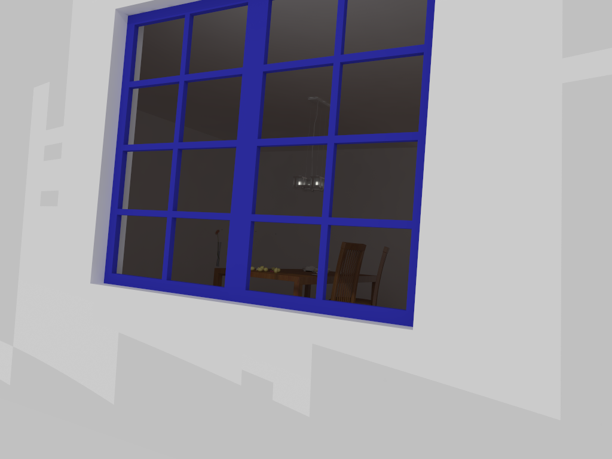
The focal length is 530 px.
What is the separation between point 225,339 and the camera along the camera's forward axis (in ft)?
7.44

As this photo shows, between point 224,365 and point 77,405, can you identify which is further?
point 77,405

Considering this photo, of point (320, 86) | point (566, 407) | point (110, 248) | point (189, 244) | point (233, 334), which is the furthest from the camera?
point (189, 244)

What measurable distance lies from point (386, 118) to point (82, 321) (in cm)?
415

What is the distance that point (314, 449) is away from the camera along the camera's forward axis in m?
2.02

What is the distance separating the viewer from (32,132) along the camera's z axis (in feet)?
9.94

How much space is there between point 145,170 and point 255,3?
4.49 metres

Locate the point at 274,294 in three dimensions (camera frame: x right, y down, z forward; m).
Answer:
(-0.14, 0.28, 2.26)

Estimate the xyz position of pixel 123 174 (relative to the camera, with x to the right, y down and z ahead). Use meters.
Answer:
(-0.96, -0.29, 2.79)

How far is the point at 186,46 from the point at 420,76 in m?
2.46

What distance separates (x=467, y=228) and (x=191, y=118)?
17.7 ft

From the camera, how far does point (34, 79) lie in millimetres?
3057

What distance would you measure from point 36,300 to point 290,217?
5.31 ft

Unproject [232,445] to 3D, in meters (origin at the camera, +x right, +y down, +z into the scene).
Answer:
(-0.31, 0.90, 2.21)

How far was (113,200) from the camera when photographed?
2.78m

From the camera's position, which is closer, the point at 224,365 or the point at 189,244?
the point at 224,365

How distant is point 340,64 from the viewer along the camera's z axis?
2.19 m

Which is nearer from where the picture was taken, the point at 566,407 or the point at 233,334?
the point at 566,407

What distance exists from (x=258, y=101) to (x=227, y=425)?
55.4 inches

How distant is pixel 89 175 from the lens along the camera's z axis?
277 cm

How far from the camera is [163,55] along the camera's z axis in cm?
443

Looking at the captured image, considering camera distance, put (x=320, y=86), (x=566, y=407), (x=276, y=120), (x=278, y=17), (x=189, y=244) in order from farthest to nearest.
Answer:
1. (x=189, y=244)
2. (x=276, y=120)
3. (x=320, y=86)
4. (x=278, y=17)
5. (x=566, y=407)

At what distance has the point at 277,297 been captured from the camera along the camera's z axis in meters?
2.25
